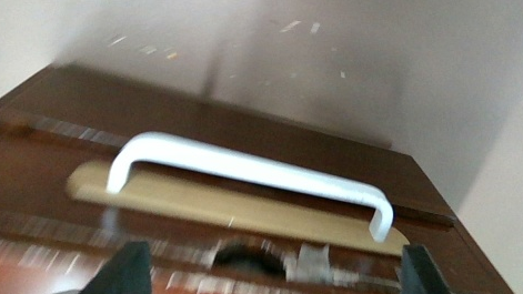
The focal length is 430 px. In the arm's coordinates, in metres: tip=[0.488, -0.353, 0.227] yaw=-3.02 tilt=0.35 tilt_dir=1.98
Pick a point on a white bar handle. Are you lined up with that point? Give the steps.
White bar handle: pixel (251, 171)
Spot straight below the gripper: (259, 167)
Gap right in the image: about -0.004 m
Gap up in the image: about -0.002 m
Image right, in the arm's axes = (cos(yaw), sin(yaw)) = (cos(-3.02), sin(-3.02)) = (-0.993, -0.121)
Image up, in the arm's axes = (-sin(yaw), cos(yaw)) = (0.121, -0.993)
Move = gap right * image right + gap up * image up = -0.004 * (-0.993, -0.121) + (-0.002) * (0.121, -0.993) = (0.004, 0.002) m
Target = tip + move = (0.488, -0.353) + (0.004, 0.002) = (0.492, -0.351) m
Distance to move = sqrt(0.004^2 + 0.002^2) = 0.004 m
Lined up (within 0.02 m)? 0.004 < 0.02, so yes
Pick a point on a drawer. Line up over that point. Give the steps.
Drawer: pixel (223, 203)
Spot straight below the gripper: (259, 167)
Gap right in the image: about -0.021 m
Gap up in the image: about -0.021 m
Image right, in the arm's axes = (cos(yaw), sin(yaw)) = (cos(-3.02), sin(-3.02)) = (-0.993, -0.121)
Image up, in the arm's axes = (-sin(yaw), cos(yaw)) = (0.121, -0.993)
Move = gap right * image right + gap up * image up = -0.021 * (-0.993, -0.121) + (-0.021) * (0.121, -0.993) = (0.018, 0.023) m
Target = tip + move = (0.488, -0.353) + (0.018, 0.023) = (0.506, -0.330) m
Distance to move = sqrt(0.018^2 + 0.023^2) = 0.029 m
Lined up already (within 0.02 m)? 0.029 >= 0.02, so no
